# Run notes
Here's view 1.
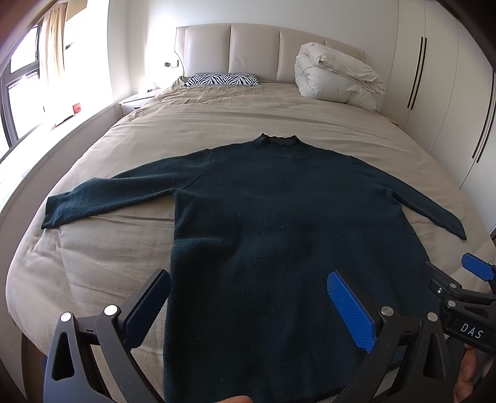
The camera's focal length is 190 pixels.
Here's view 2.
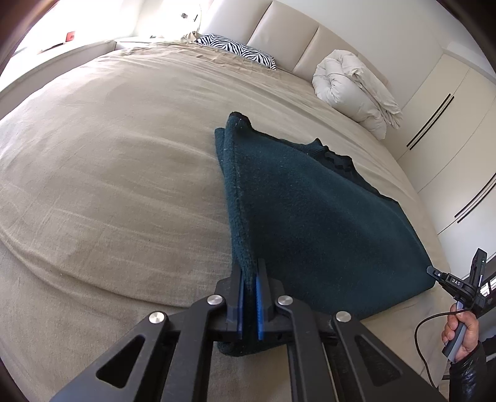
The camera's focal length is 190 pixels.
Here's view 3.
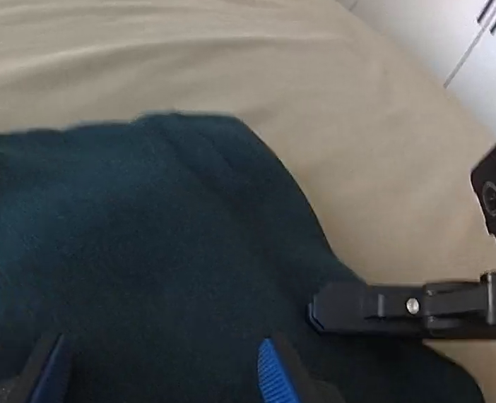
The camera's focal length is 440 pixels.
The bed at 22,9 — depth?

Around 32.2 centimeters.

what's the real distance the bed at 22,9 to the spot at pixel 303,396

Around 38.2 centimeters.

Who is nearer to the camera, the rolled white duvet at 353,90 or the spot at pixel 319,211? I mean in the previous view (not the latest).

The spot at pixel 319,211.

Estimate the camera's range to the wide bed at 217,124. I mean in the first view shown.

Around 57.0 centimeters.

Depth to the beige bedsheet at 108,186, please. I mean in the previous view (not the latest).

Around 11.5 centimeters.

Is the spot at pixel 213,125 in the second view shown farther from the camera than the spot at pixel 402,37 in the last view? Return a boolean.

False

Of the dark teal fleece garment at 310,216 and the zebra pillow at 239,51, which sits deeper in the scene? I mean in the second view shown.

The zebra pillow.

